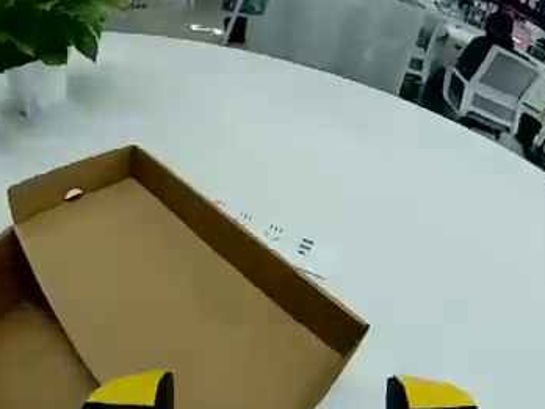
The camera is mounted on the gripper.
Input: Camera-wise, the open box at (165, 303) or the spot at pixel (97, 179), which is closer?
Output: open box at (165, 303)
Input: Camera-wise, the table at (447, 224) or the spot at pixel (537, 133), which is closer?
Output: table at (447, 224)
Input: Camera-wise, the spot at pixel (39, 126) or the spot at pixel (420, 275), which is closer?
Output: spot at pixel (420, 275)
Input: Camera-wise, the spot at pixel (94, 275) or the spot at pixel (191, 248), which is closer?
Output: spot at pixel (94, 275)
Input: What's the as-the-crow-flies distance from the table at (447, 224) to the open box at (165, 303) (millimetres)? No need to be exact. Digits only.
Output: 404
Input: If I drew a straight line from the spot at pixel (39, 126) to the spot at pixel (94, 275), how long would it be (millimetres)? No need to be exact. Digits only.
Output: 493
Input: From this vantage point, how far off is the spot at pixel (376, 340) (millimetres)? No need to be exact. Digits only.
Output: 301
